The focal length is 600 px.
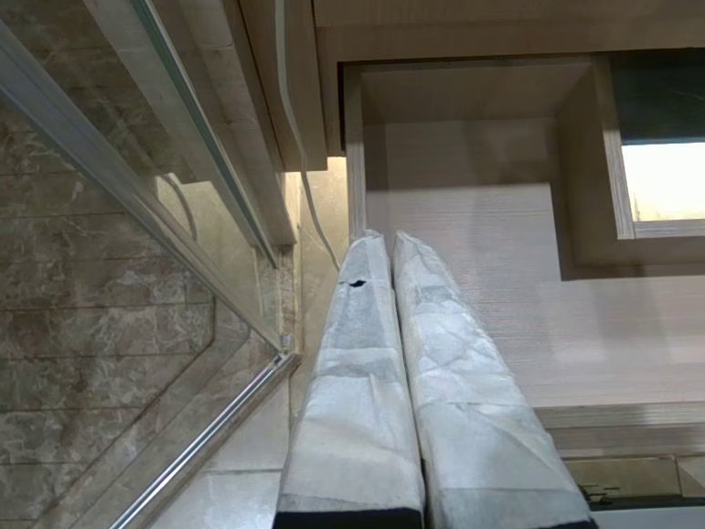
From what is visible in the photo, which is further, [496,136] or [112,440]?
[112,440]

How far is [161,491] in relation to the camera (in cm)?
79.3

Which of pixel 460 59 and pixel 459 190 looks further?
pixel 459 190

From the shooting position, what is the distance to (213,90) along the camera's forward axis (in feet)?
1.594

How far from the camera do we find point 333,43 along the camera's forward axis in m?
0.548

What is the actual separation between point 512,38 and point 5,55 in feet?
1.527

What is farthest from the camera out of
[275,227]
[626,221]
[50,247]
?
[50,247]

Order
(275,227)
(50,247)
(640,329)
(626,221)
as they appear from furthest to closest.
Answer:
(50,247), (275,227), (640,329), (626,221)

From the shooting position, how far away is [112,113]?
28.1cm

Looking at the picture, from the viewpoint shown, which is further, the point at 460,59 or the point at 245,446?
the point at 245,446

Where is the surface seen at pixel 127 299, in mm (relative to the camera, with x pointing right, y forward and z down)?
(-348, 887, 55)

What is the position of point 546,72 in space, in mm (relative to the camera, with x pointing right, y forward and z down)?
(206, 638, -204)

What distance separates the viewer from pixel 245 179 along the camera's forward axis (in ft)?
2.057

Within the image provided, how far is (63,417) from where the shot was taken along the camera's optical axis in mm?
832

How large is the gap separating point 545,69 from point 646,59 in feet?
0.840

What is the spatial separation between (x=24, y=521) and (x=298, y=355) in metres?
0.449

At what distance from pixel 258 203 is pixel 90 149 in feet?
1.536

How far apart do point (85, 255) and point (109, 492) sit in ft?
1.180

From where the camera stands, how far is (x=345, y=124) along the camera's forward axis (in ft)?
2.172

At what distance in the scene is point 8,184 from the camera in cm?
93.7

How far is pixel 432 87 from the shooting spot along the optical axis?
65.5 cm

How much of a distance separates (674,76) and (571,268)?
320mm

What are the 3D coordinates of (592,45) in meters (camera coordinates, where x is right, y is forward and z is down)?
(0.228, 0.571, -0.209)
